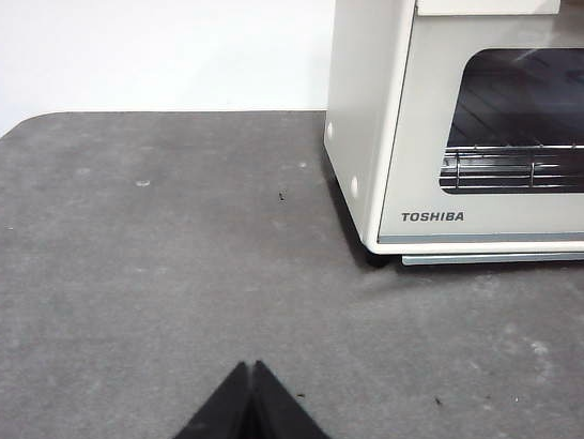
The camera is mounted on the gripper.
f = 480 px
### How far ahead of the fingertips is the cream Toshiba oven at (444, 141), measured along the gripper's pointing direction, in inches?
7.8 in.

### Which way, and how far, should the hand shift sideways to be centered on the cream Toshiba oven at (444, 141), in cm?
Right 11.6 cm.

